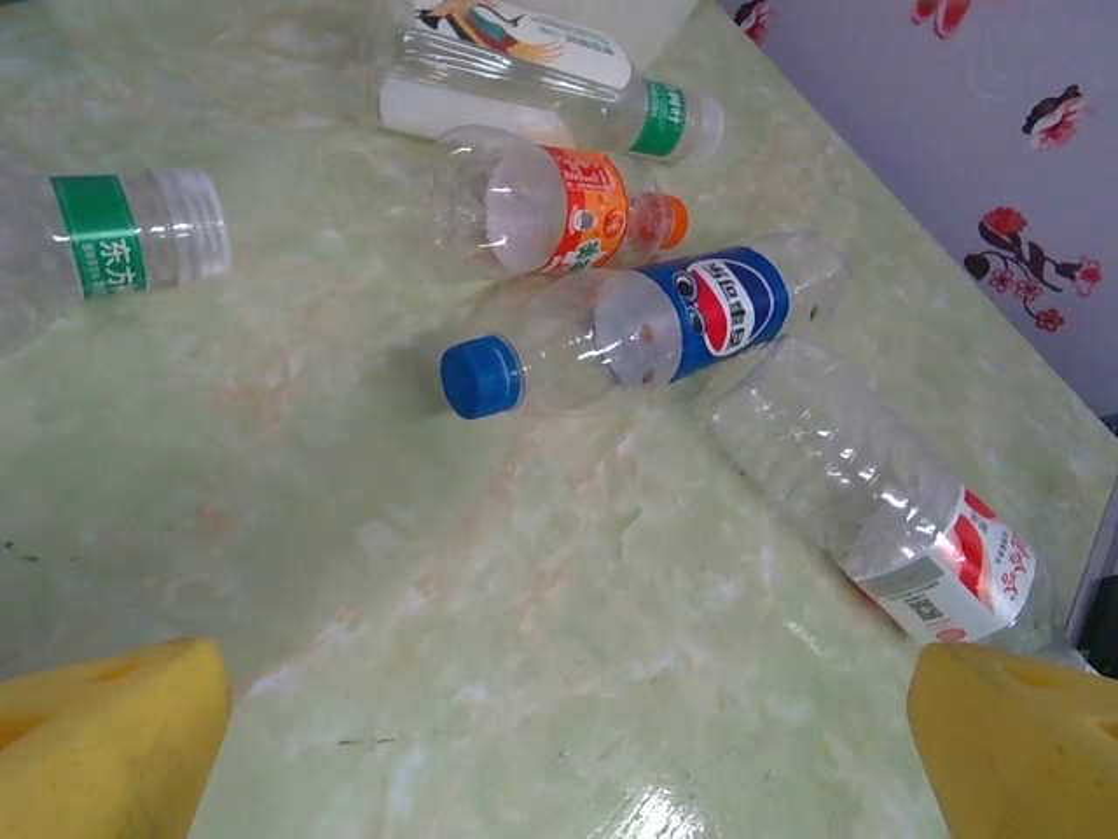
Would a sticker reading 'bigger of the pair' be misplaced if it went on the blue cap seen at (483, 383) rather than the blue-capped bottle seen at (603, 331)?
Answer: yes
Which is less likely to get stuck when fed through a small hole, the blue cap seen at (483, 383) or the blue-capped bottle seen at (603, 331)?
Answer: the blue cap
